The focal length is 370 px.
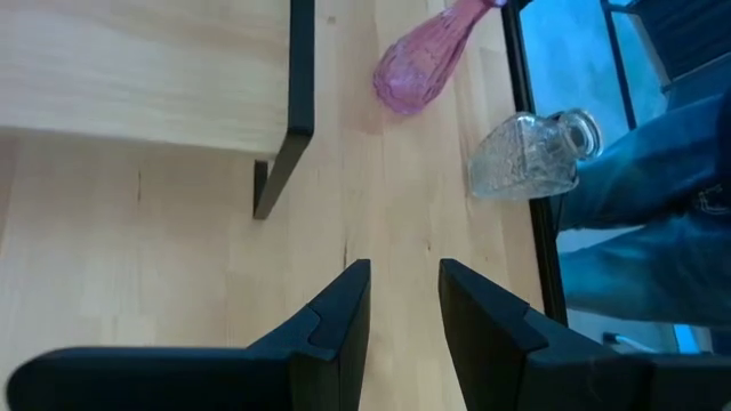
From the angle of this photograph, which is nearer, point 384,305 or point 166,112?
point 166,112

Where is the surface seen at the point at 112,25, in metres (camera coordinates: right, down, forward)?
(-0.109, -0.078, 0.155)

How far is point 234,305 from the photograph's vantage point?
28.6 centimetres

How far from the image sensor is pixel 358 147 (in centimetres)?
36.0

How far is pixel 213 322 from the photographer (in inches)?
10.94

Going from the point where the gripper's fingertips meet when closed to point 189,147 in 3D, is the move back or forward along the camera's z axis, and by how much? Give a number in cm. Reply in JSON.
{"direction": "forward", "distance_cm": 5.0}

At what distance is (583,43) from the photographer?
2105 mm

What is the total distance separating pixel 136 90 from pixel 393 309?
10.26 inches

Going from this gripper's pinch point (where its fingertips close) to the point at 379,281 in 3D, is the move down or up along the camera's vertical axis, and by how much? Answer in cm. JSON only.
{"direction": "down", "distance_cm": 4.7}

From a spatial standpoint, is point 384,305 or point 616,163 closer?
point 384,305

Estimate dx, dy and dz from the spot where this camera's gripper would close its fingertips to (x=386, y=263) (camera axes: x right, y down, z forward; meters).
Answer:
(0.006, 0.031, 0.235)

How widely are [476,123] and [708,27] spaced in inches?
101.26

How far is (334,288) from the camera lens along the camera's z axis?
83 millimetres

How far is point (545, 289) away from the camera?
41.1cm

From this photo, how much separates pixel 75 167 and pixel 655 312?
2.778ft

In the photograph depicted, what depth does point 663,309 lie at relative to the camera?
2.083ft

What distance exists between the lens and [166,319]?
0.266m

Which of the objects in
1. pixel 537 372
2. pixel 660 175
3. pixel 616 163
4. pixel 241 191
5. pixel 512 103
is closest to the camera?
pixel 537 372

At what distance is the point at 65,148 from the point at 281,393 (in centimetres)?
31.7

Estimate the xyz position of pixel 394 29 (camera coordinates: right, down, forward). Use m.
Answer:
(0.029, -0.202, 0.412)

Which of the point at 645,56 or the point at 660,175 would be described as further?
the point at 645,56

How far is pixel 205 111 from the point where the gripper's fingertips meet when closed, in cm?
11.6

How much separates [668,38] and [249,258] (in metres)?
2.947

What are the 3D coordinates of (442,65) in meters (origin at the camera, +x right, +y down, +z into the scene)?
(0.067, -0.130, 0.333)

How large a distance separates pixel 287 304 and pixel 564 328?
263 millimetres

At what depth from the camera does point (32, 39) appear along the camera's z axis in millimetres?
143

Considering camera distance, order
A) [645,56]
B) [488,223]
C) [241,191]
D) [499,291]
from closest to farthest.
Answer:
[499,291], [241,191], [488,223], [645,56]
